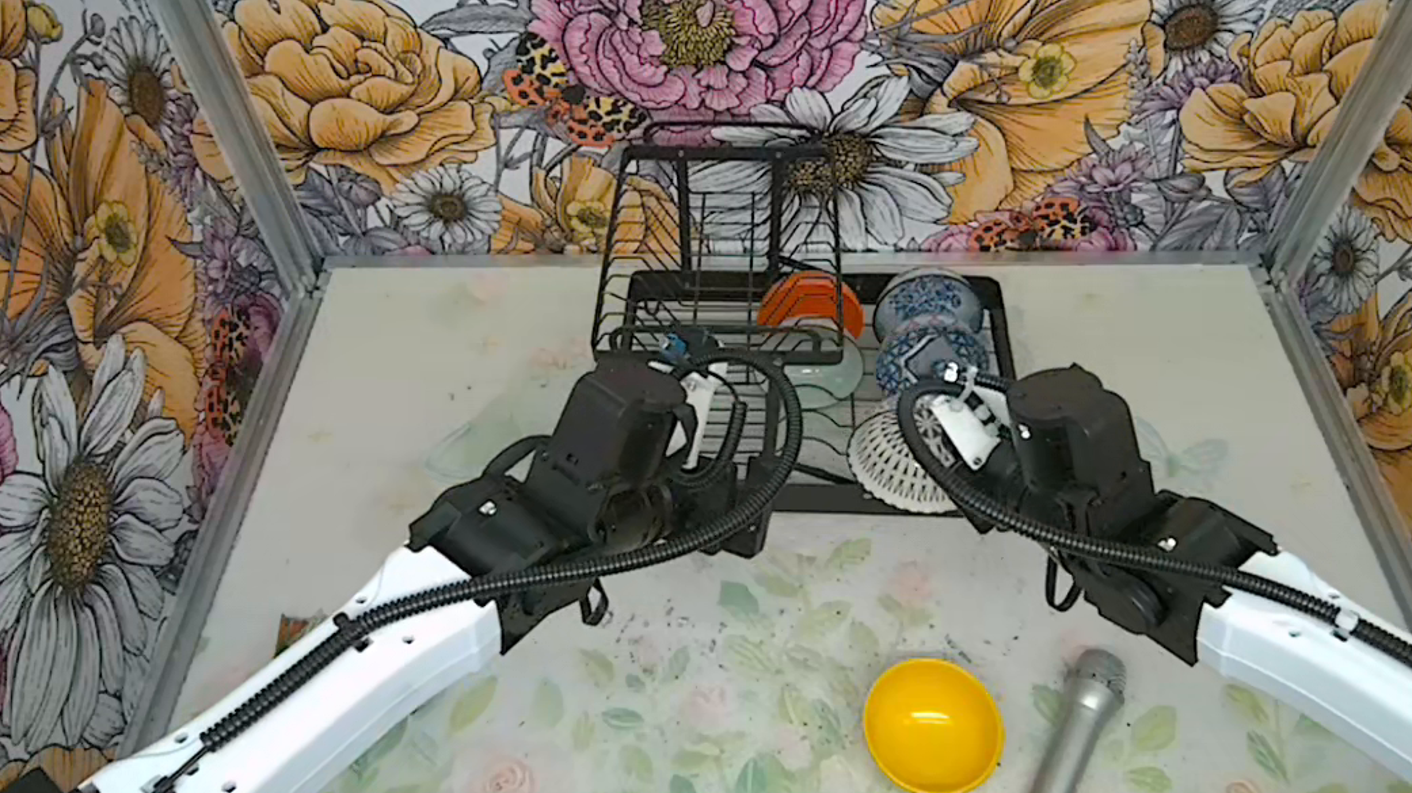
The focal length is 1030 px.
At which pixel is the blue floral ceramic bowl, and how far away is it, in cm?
(924, 293), 113.2 cm
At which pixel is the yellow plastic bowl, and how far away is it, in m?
(931, 728), 0.856 m
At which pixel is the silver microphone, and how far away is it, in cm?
(1096, 682), 86.5 cm
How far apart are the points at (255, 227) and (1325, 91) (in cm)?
119.3
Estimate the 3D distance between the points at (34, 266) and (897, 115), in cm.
80.7
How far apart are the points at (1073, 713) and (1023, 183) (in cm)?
60.9
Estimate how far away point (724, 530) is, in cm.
69.4
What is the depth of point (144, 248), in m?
0.96
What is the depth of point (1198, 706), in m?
0.90
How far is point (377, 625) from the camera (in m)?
0.49
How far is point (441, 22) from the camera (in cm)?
103.9
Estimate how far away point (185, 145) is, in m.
1.03
